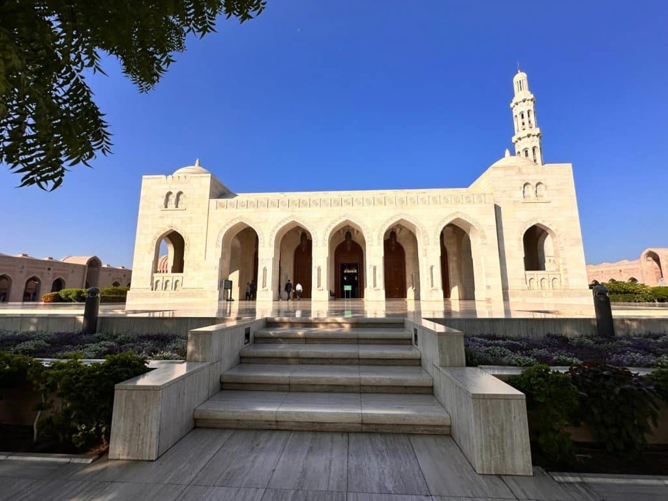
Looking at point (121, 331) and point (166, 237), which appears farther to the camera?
point (166, 237)

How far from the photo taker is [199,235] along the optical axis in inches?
733

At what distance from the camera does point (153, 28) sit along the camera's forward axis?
268cm

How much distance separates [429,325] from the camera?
411 centimetres

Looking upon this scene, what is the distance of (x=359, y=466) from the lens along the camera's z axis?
2375 mm

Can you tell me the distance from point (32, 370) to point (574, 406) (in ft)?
16.6

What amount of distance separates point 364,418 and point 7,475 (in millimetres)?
2808

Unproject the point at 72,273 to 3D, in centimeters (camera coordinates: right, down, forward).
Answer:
(-2992, 257, 3506)

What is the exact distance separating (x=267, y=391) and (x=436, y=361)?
6.57ft

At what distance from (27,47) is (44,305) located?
1615 centimetres

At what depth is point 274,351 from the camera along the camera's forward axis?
14.3 ft

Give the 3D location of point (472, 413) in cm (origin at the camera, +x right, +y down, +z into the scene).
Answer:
(110, 129, 244)

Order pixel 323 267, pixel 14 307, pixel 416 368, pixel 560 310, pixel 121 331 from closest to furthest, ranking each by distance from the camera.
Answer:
pixel 416 368
pixel 121 331
pixel 560 310
pixel 14 307
pixel 323 267

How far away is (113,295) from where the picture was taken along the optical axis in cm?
2011

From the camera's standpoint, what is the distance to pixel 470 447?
2.46m

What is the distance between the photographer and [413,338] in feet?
15.4

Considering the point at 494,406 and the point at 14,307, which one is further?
the point at 14,307

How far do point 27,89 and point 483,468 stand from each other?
3901 millimetres

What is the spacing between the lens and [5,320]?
6840 mm

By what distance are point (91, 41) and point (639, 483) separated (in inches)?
195

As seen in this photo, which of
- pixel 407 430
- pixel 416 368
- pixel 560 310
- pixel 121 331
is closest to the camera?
pixel 407 430

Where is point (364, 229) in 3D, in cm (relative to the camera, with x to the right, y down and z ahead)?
(182, -124, 1798)

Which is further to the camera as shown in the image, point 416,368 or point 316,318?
point 316,318
